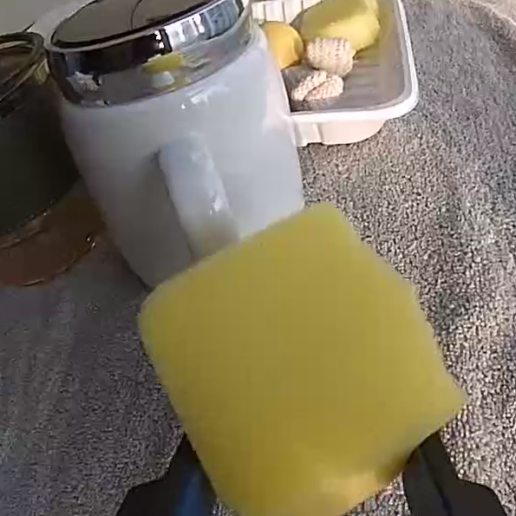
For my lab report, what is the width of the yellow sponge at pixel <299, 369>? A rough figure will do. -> 6 cm
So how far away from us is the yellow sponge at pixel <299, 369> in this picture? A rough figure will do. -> 11 cm
